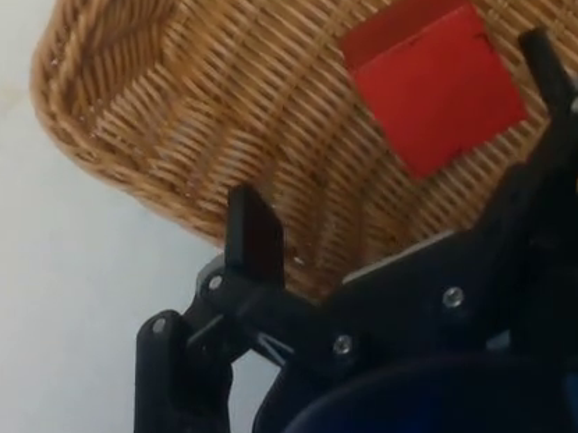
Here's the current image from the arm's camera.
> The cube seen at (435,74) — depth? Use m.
0.306 m
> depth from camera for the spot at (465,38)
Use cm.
29.9 cm
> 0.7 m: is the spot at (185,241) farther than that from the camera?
no
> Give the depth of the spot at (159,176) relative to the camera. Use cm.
34.4 cm
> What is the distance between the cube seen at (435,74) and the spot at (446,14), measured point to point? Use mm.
21 mm
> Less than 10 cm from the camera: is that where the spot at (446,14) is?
no
